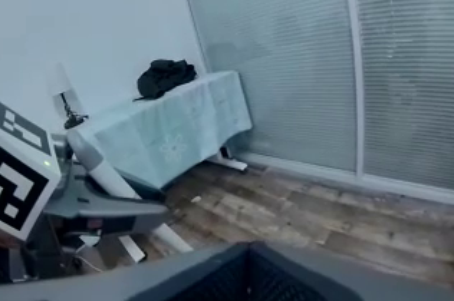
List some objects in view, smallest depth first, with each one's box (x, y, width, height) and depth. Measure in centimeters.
- light blue tablecloth: [83, 72, 168, 116], 103.2 cm
- black bag: [136, 60, 61, 40], 128.4 cm

